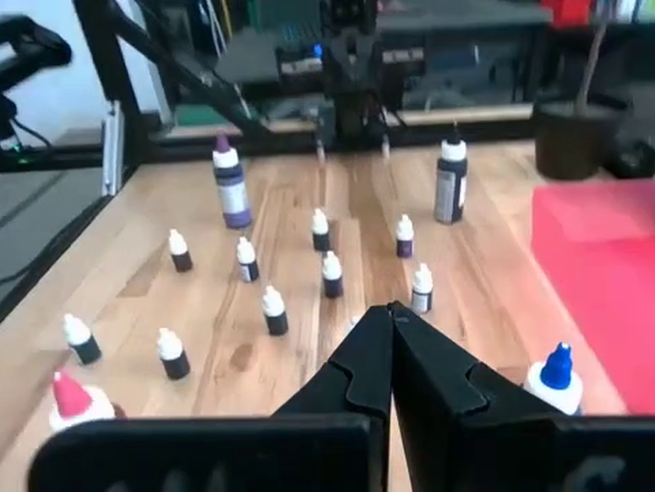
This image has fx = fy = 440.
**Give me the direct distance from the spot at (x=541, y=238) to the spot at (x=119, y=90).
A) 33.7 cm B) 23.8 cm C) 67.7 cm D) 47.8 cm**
C

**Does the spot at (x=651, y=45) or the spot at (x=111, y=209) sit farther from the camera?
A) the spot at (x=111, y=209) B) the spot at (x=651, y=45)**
B

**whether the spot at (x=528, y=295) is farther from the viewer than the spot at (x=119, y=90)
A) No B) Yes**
A

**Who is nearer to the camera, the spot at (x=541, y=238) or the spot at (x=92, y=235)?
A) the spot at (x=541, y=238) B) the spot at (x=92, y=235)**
A

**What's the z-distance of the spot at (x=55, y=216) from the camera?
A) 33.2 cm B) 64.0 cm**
B

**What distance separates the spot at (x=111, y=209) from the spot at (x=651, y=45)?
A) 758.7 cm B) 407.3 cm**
B

